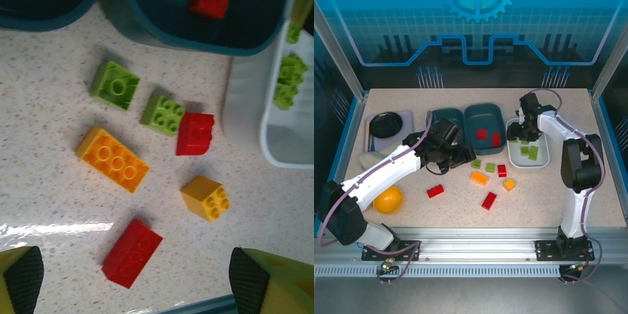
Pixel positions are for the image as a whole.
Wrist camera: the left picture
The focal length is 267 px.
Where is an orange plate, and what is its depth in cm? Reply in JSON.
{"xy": [113, 158], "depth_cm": 23.3}
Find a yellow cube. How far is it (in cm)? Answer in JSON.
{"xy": [206, 198], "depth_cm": 27.6}
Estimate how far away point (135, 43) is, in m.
0.243
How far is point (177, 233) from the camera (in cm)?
32.0
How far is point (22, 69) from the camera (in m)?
0.205
